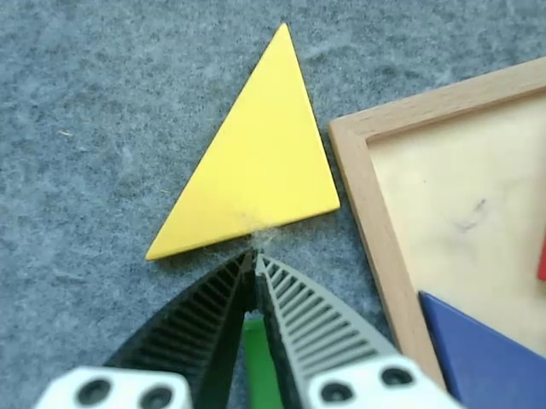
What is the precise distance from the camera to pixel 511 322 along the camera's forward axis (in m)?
0.127

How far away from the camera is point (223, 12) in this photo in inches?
5.67

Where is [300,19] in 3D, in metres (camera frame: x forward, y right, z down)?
(0.142, 0.011, -0.068)

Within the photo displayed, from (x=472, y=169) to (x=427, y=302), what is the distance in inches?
1.89

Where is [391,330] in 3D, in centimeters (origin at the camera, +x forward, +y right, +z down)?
(12.8, 3.9, 4.2)

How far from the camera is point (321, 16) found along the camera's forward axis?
14.2 cm

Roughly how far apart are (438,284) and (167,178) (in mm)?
100

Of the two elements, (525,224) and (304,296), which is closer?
(304,296)

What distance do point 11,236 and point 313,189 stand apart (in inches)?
4.33

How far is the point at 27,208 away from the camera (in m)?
0.141

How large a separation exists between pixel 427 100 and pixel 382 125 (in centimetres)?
1.7

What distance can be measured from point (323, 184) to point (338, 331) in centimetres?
5.5

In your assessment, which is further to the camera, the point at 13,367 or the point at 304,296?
the point at 13,367

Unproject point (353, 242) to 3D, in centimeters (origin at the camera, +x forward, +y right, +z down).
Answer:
(13.4, 2.8, 1.3)

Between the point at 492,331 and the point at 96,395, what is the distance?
11.2 centimetres

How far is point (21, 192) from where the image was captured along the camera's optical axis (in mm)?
141

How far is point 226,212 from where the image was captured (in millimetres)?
129

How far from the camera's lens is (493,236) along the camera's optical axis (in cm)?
13.0

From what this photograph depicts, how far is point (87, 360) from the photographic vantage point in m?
0.134

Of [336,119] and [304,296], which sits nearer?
[304,296]

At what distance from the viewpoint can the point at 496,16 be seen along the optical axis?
0.139 m
